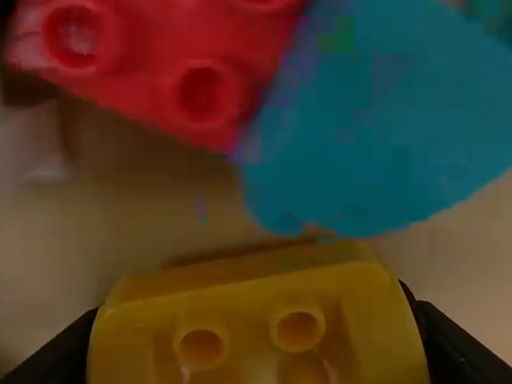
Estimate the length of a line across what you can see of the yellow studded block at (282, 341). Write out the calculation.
True size ≈ 5.5 cm
Opposite edges: (90, 341), (420, 341)
Apparent size = 420 - 90 = 330 px
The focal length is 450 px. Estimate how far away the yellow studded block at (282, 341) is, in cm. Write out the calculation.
Distance = focal length * true size / apparent size = 450 * 5.5 / 330 = 7.5 cm
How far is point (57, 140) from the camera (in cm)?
8.2
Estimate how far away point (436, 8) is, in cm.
5.5
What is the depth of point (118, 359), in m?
0.074
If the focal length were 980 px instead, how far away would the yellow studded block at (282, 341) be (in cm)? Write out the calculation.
Distance = focal length * true size / apparent size = 980 * 5.5 / 330 = 16.3 cm
